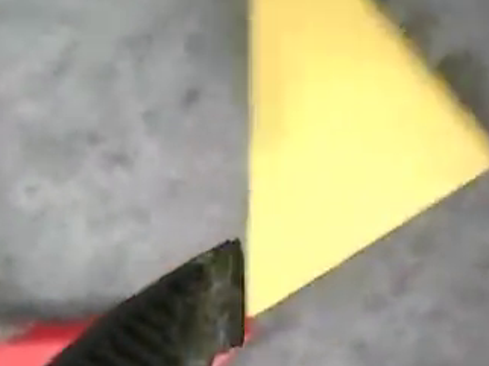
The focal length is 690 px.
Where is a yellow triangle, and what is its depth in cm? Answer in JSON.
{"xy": [363, 138], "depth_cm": 14.2}
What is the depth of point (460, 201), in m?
0.152
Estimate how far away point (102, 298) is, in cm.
17.5
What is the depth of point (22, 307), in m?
0.179
